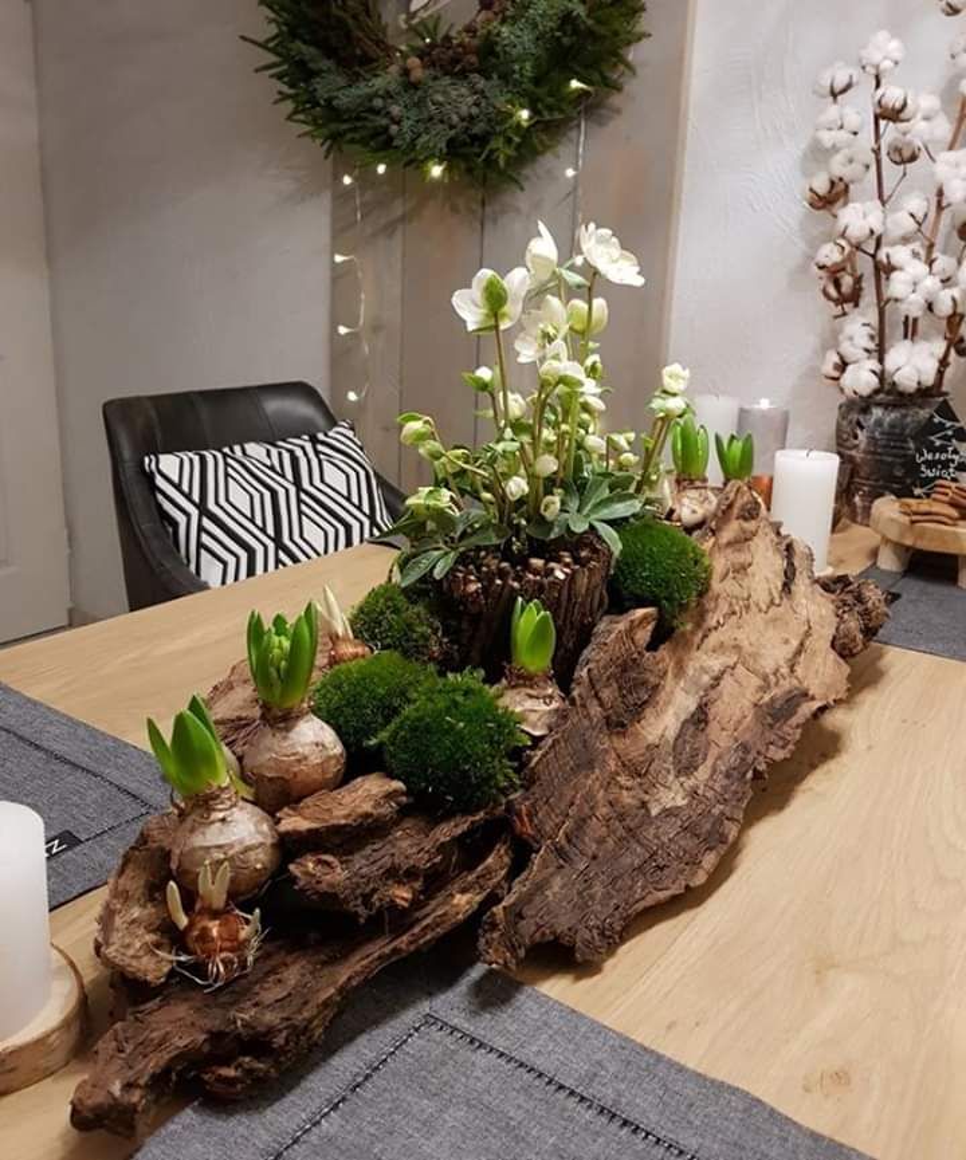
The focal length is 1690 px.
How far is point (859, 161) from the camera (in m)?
2.33
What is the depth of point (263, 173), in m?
3.04
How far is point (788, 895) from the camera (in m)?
1.40
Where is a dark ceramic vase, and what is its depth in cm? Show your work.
Location: (878, 449)
Endpoints: (849, 518), (902, 397)
Span in pixels = √((902 - 849)² + (518 - 397)²) = 132 px
Real span ≈ 17.7 cm
Distance from the camera = focal length · real span / span in pixels = 1690 · 17.7 / 132 = 226.6 cm
